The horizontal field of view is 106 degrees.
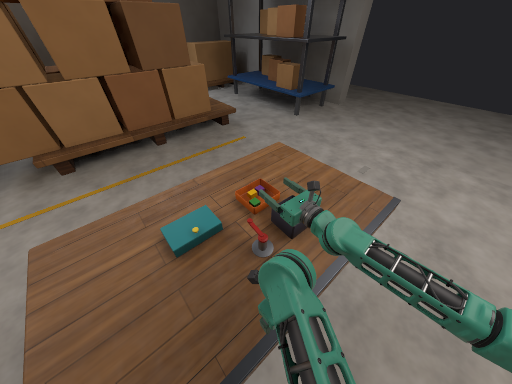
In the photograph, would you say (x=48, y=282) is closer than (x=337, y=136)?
Yes

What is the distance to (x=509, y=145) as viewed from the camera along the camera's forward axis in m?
3.108

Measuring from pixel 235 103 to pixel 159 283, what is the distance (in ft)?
15.810

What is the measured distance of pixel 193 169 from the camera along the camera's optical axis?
2643mm

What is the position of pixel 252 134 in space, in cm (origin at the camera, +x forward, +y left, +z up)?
(346.2, 6.3, 102.9)

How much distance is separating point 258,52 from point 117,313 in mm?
6986

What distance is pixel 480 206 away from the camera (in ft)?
6.850

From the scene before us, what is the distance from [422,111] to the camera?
430.4 cm

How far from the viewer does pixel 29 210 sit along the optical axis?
2.077 metres

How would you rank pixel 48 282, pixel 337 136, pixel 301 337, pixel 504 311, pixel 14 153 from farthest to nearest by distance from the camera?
pixel 337 136, pixel 14 153, pixel 48 282, pixel 504 311, pixel 301 337

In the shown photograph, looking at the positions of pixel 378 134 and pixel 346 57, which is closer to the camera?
pixel 378 134

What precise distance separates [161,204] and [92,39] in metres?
2.522

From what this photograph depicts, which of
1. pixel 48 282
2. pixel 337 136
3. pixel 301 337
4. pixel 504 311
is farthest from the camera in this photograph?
pixel 337 136

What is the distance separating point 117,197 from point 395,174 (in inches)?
135.71

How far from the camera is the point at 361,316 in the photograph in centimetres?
131.4

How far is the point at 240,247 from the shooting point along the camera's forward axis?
31.75 inches

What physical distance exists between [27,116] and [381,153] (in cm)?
451.4

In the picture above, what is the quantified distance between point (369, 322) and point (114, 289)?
148.8 cm

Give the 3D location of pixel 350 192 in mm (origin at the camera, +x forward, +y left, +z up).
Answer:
(1063, -520, -3)

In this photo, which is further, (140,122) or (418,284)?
(140,122)

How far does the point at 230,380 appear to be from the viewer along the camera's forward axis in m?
0.507

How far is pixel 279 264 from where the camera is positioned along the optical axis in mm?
305

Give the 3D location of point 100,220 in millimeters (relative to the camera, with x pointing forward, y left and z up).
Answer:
(921, 741, -136)
